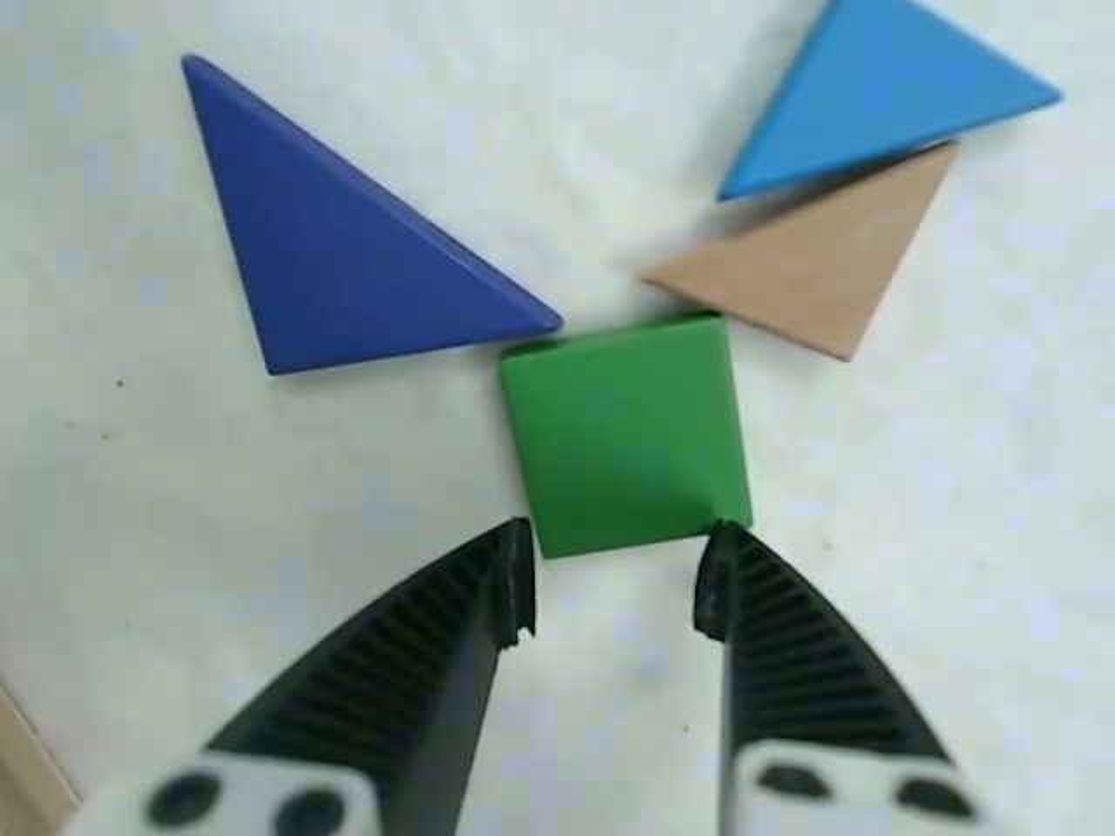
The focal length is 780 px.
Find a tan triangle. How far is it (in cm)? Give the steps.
Pixel: (812, 262)
Opposite edges: (797, 205), (857, 349)
Size in pixels = √((857 − 797)² + (349 − 205)²) = 156 px
Physical size ≈ 2.3 cm
Distance from the camera = focal length × physical size ÷ size in pixels = 780 × 2.3 ÷ 156 = 11.5 cm
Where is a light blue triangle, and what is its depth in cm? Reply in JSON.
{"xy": [871, 87], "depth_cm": 10.4}
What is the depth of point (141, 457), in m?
0.140
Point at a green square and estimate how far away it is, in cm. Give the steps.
Pixel: (628, 425)
Opposite edges: (517, 455), (739, 418)
Size in pixels = √((739 − 517)² + (455 − 418)²) = 225 px
Physical size ≈ 3.5 cm
Distance from the camera = focal length × physical size ÷ size in pixels = 780 × 3.5 ÷ 225 = 12.1 cm
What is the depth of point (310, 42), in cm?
11.6
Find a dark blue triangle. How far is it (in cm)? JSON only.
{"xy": [333, 246], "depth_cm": 11.7}
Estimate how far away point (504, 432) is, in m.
0.133
